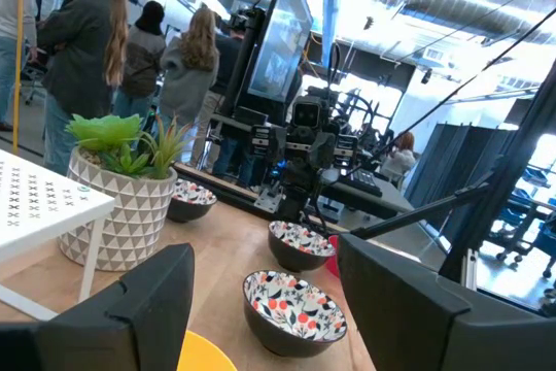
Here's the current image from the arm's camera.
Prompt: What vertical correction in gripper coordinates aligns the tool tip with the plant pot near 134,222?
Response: Down: 11.7 centimetres.

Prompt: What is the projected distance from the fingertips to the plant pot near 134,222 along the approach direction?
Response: 26.2 centimetres.

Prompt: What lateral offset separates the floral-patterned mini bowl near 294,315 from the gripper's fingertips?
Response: Right: 6.4 centimetres.

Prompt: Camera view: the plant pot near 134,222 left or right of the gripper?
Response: Left.

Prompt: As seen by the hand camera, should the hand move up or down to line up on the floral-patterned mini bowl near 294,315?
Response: Down.

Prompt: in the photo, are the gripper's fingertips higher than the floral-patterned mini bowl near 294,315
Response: Yes.

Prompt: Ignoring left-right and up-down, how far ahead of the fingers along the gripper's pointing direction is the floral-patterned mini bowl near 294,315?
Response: 22.8 centimetres.

